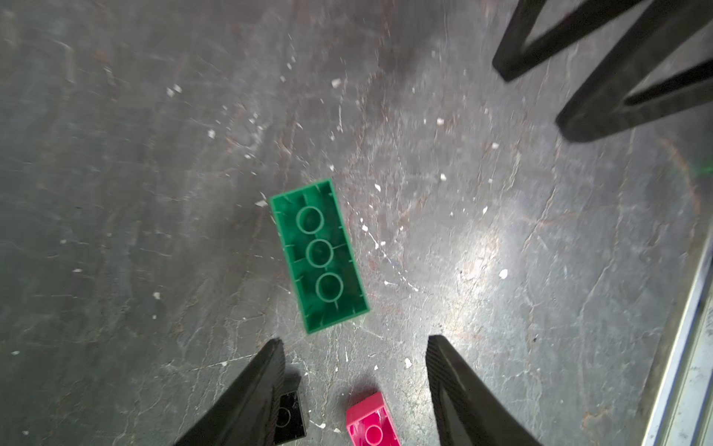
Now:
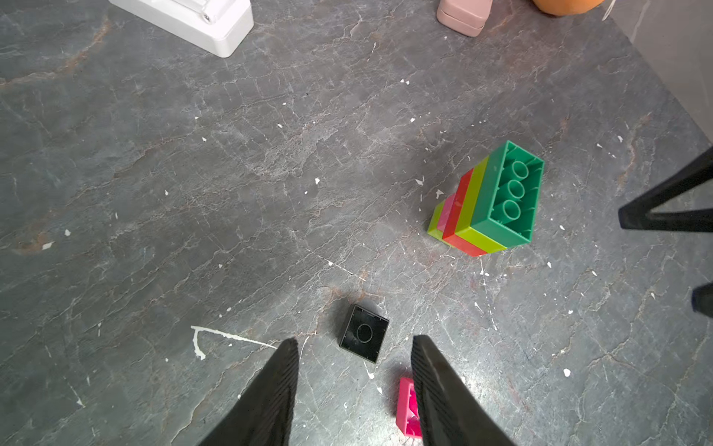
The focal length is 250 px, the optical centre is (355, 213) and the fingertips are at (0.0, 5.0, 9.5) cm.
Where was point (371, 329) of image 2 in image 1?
[287, 409]
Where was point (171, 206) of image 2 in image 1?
out of view
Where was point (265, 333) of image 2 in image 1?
out of view
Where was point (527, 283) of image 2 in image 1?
[428, 217]
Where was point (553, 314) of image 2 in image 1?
[468, 228]
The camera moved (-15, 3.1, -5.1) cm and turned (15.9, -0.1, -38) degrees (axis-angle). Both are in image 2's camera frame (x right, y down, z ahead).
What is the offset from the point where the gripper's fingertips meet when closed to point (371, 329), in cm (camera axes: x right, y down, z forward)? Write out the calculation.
Same point in image 1: (287, 409)
Lens distortion: small
Corrected for the turn = (287, 409) rotated by (-15.9, 0.1, 38) degrees = (108, 428)
Disparity in x = 108 − 371 = -263 px
Pixels from centre = 108 − 355 = -247 px
Depth = (focal length × move right − pixels from centre × move ahead) / disparity = (250 × (-15) − (-247) × (-5.1)) / (-263) = (-3750 − 1259.7) / (-263) = -5009.7 / (-263) = 19.0 cm
Right of the camera ≈ 1.2 cm
Down from the camera ≈ 8.3 cm
From the fingertips = (right, down, depth) − fingertips = (1.2, 8.3, 19.0) − (0.0, 5.0, 9.5) = (1.2, 3.3, 9.5) cm
If I closed now, would that point be between the fingertips? no
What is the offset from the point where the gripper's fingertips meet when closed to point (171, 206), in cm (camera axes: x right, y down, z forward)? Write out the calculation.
Same point in image 1: out of view, so can't triangulate
Depth by eye ≈ 21.8 cm
Right of the camera = (x − centre x) × depth / focal length = (171 − 355) × 21.8 / 250 = -16.0 cm
Down from the camera = (y − centre y) × depth / focal length = (206 − 213) × 21.8 / 250 = -0.6 cm
From the fingertips = (right, down, depth) − fingertips = (-16.0, -0.6, 21.8) − (0.0, 5.0, 9.5) = (-16.0, -5.6, 12.3) cm
If I closed now, would that point be between the fingertips? no
